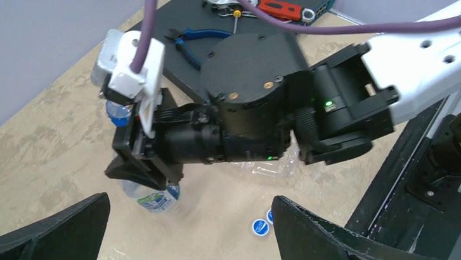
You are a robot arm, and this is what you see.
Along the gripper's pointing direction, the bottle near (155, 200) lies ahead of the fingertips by 12.5 centimeters.
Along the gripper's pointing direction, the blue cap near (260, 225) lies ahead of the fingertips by 14.8 centimeters.
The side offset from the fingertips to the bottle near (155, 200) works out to 5.9 centimeters left.
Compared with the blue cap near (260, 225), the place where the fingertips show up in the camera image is higher.
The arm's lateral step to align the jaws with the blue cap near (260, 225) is 10.8 centimeters right.
